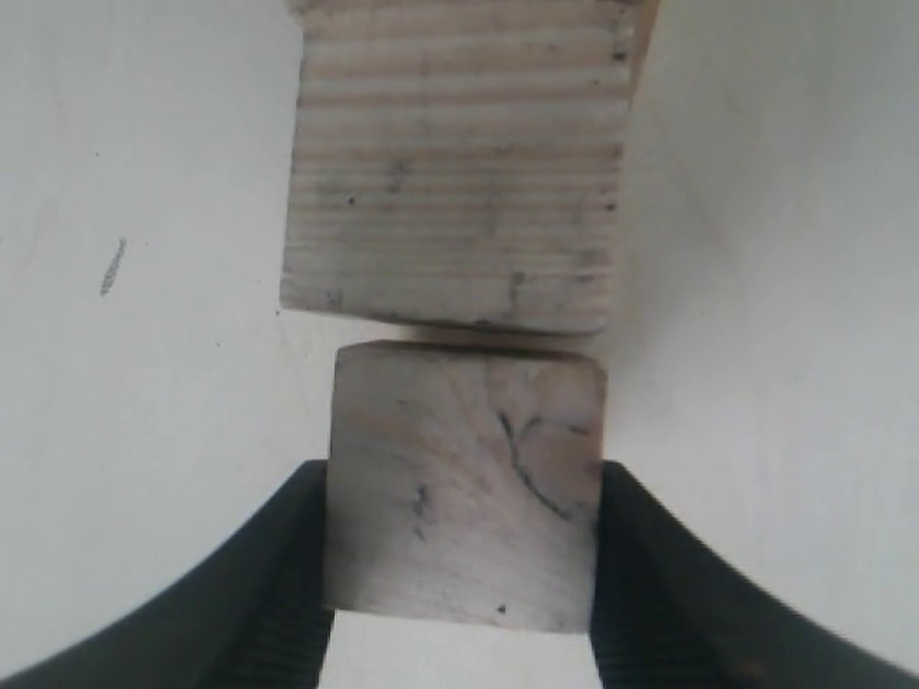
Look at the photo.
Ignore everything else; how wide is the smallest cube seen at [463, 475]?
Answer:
Approximately 4 centimetres.
